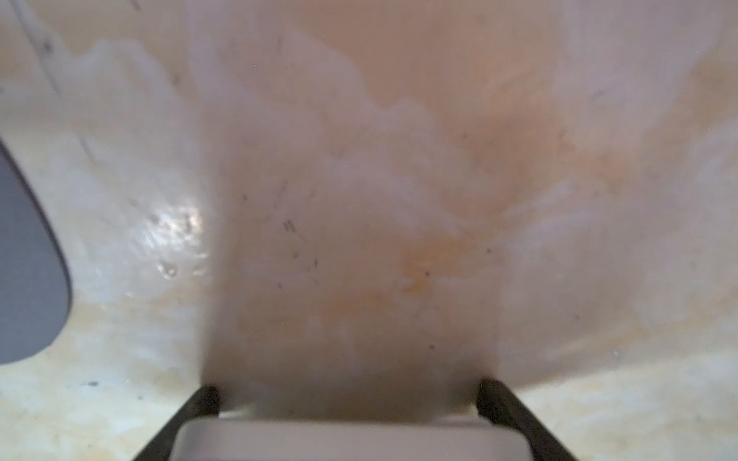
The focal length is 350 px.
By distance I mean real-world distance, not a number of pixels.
Prompt: What's the spatial distance between point (673, 451) and point (199, 9)?
Response: 0.179 metres.

Prompt: How much distance separates the camera from point (395, 171)?
Response: 0.063 metres.

Prompt: Let me know the depth of point (177, 341).
Response: 0.082 metres.

Prompt: I want the one farther from the camera, point (687, 247) or point (673, 451).
Response: Point (673, 451).

Prompt: Of point (199, 9) and point (241, 353), is the latter farther from the camera? True or false?
Response: True.

